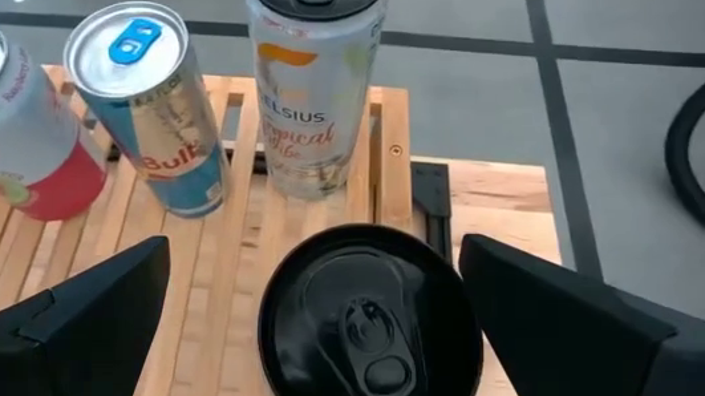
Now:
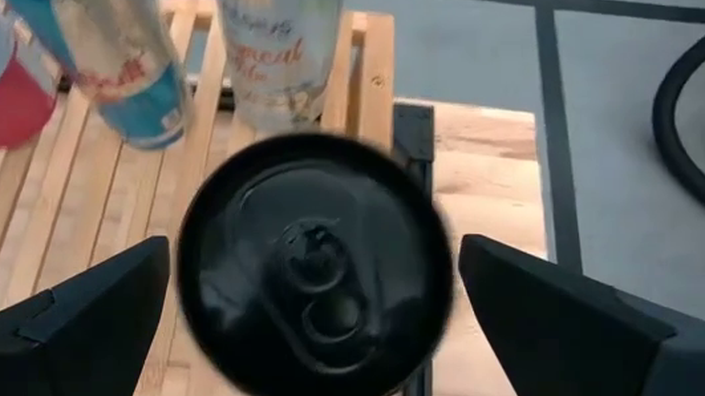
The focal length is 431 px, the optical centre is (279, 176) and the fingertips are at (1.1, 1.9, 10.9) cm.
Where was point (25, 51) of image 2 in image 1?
[86, 135]
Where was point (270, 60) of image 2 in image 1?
[304, 141]
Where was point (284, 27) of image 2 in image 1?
[318, 117]
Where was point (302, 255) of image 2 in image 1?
[358, 324]
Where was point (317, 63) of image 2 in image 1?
[345, 141]
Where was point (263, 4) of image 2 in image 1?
[300, 101]
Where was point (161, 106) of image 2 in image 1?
[206, 182]
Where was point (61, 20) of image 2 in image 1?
[135, 122]
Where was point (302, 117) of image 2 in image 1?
[330, 185]
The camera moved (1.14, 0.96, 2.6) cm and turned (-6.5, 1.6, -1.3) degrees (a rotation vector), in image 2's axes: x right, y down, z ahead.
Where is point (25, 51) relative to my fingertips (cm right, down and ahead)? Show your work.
Same point in image 1: (86, 135)
Lens distortion: small
Without the rotation = (86, 135) rotated by (6.5, -1.6, 1.3) degrees = (69, 79)
Shift in x = 69 - 25 = 44 px
Pixels from centre = 69 - 279 = -210 px
Depth = (focal length · move right - pixels from centre · move ahead) / shift = (431 · 1.14 - (-210) · 2.6) / 44 = (491.34 - (-546)) / 44 = 1037.34 / 44 = 23.6 cm
Right of the camera ≈ -14.0 cm
Down from the camera ≈ -7.0 cm
From the fingertips = (right, down, depth) - fingertips = (-14.0, -7.0, 23.6) - (1.1, 1.9, 10.9) = (-15.1, -8.9, 12.7) cm
If I closed now, would that point be between the fingertips? no
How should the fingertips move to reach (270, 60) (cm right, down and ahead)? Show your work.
Same point in image 1: (304, 141)
Lens distortion: small
Without the rotation = (304, 141) rotated by (6.5, -1.6, 1.3) degrees = (294, 92)
Shift in y = 92 - 60 = 32 px
Pixels from centre = 92 - 176 = -84 px
Depth = (focal length · move down - pixels from centre · move ahead) / shift = (431 · 0.96 - (-84) · 2.6) / 32 = (413.76 - (-218.4)) / 32 = 632.16 / 32 = 19.8 cm
Right of the camera = (x - centre x) · depth / focal length = (270 - 279) · 19.8 / 431 = -0.4 cm
Down from the camera = (y - centre y) · depth / focal length = (60 - 176) · 19.8 / 431 = -5.3 cm
From the fingertips = (right, down, depth) - fingertips = (-0.4, -5.3, 19.8) - (1.1, 1.9, 10.9) = (-1.5, -7.2, 8.9) cm
If I closed now, would that point be between the fingertips? no
